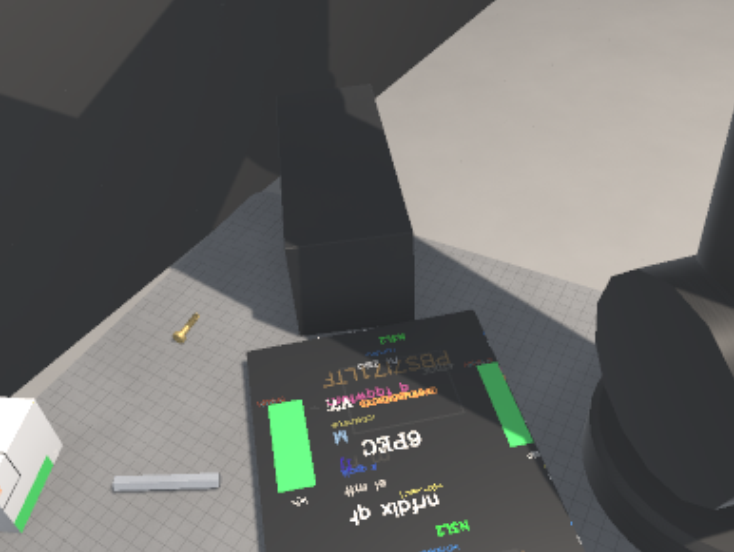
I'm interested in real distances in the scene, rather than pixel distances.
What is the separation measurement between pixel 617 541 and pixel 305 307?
220mm

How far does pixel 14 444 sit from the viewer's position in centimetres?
36.4

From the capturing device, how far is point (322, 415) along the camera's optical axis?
407 mm

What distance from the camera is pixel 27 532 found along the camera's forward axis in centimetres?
37.5

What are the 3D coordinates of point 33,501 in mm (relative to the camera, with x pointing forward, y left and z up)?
(384, 192, -129)

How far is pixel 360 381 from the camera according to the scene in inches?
16.69

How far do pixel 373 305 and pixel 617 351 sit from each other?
0.547 feet

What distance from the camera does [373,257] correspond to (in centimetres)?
42.9

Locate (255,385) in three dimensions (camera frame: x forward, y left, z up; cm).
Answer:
(42.5, 7.0, -6.8)

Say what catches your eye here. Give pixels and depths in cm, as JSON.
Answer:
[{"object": "box", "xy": [343, 214], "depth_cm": 43.6}, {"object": "book", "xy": [419, 530], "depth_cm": 35.5}]

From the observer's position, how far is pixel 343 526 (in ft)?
1.173

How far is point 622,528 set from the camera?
35.7cm

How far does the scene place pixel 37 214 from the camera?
2.685ft
